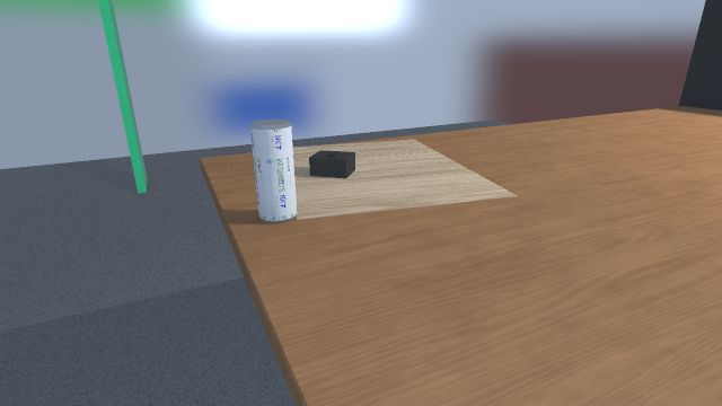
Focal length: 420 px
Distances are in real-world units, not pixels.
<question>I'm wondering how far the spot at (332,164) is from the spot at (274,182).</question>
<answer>About 8.7 inches</answer>
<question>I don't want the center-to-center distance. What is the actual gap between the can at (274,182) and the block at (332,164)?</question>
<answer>About 6.6 inches</answer>
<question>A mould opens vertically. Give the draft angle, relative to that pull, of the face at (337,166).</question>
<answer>About 0°</answer>
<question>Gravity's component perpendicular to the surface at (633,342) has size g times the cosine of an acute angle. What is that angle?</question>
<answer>About 0°</answer>
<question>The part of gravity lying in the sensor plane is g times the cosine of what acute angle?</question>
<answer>About 21°</answer>
